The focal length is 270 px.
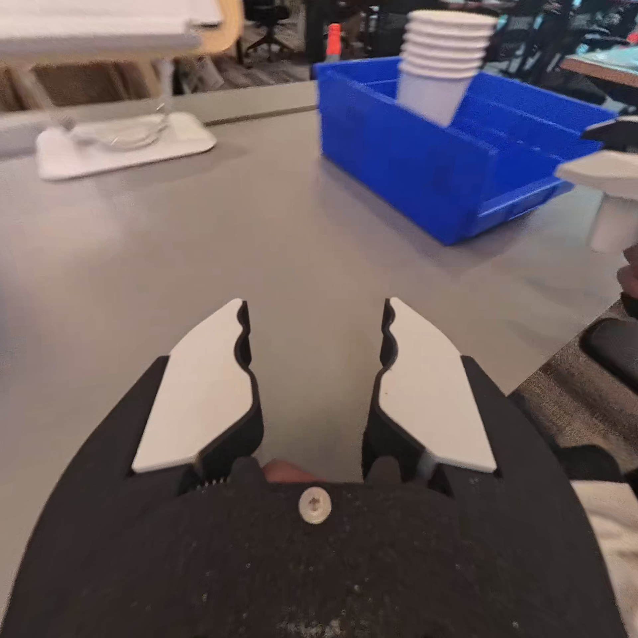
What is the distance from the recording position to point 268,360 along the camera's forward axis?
20.7cm

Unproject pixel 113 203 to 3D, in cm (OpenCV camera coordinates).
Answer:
(-24.5, -13.8, 31.9)

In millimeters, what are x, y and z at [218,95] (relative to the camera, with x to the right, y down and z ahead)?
(-214, -473, 567)

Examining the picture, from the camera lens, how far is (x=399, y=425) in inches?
2.64

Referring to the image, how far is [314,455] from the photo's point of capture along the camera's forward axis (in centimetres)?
16.9

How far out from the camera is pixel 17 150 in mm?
385

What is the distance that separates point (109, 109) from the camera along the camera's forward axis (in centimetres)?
48.8

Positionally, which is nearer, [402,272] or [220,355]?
[220,355]

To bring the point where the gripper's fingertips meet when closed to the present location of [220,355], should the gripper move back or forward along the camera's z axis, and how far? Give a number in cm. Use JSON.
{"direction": "back", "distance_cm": 5.4}

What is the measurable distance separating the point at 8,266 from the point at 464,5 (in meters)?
3.813

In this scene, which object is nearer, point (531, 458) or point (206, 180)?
point (531, 458)

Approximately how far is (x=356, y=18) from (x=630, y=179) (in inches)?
191.45

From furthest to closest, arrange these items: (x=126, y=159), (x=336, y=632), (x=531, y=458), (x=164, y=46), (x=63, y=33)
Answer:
(x=126, y=159) > (x=164, y=46) > (x=63, y=33) > (x=531, y=458) > (x=336, y=632)

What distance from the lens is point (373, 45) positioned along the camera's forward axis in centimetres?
233.8

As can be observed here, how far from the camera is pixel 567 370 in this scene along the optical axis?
41.56 inches

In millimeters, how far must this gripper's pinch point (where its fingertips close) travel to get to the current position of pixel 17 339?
241

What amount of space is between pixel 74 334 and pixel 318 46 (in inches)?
144.00

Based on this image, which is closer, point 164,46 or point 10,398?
point 10,398

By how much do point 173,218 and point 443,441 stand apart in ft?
1.135

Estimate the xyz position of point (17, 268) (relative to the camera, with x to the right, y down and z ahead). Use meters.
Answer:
(-0.281, -0.047, 0.250)

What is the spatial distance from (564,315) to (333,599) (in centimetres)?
31.0

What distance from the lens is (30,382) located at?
188 mm

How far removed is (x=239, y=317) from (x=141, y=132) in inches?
19.28

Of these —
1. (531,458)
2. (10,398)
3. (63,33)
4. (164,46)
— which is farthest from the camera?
(164,46)

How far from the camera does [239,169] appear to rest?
0.384 metres

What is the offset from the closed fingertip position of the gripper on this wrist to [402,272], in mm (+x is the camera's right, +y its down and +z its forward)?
(87, -38, 129)

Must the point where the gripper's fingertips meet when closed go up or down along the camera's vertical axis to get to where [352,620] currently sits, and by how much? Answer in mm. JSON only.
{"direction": "down", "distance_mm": 51}
